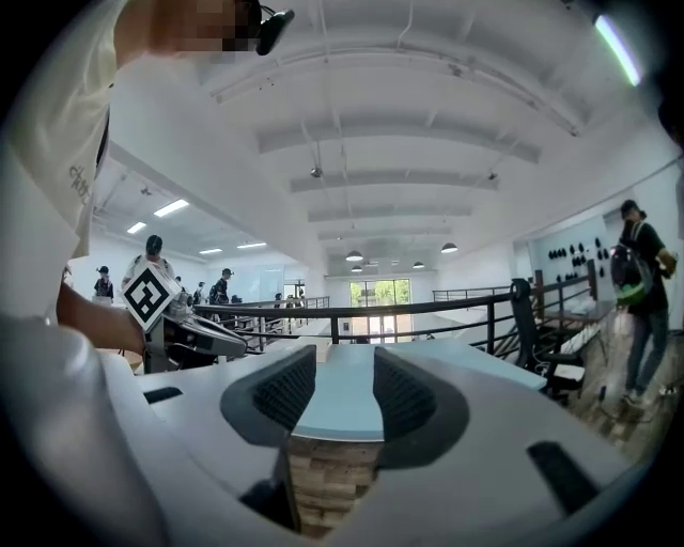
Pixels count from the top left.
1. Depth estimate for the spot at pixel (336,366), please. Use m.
About 0.743 metres.
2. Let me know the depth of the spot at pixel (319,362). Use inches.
About 31.3 inches.
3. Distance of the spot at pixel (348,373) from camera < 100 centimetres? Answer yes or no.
Yes.
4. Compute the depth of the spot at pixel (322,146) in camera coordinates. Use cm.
About 248.6 centimetres.
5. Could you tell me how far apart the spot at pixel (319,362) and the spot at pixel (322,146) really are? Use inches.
About 127.0 inches.
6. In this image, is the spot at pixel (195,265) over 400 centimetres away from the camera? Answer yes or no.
Yes.
